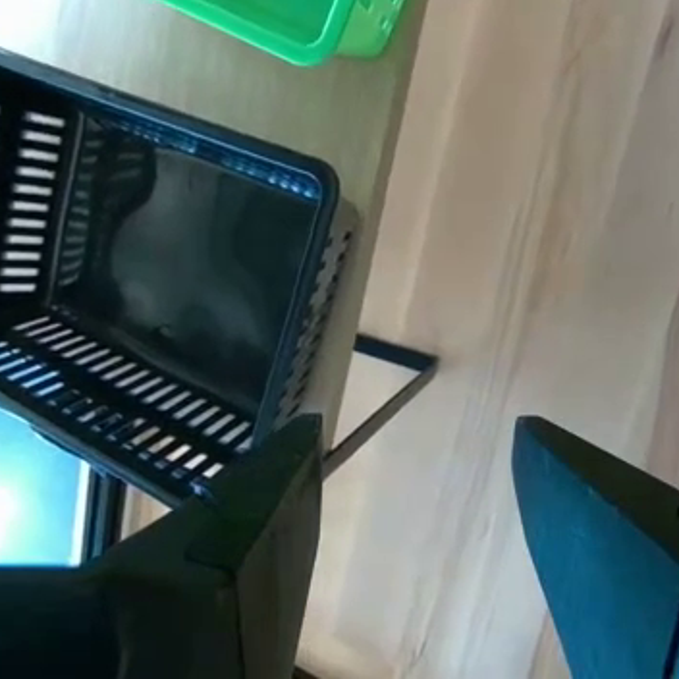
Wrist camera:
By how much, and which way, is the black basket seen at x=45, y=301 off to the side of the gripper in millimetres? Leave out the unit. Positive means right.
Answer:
-149
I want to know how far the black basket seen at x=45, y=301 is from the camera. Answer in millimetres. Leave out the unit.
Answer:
262
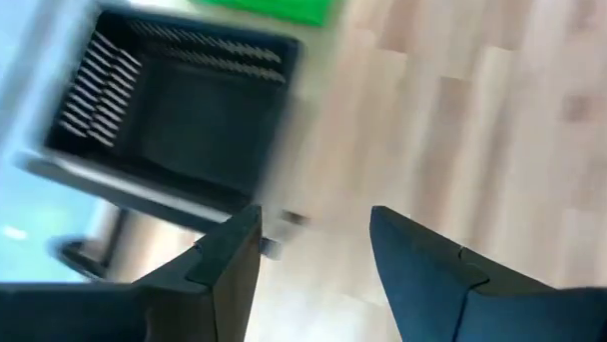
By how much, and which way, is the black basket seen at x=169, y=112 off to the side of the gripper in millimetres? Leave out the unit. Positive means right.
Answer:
-169
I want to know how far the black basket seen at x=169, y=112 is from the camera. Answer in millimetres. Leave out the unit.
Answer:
411
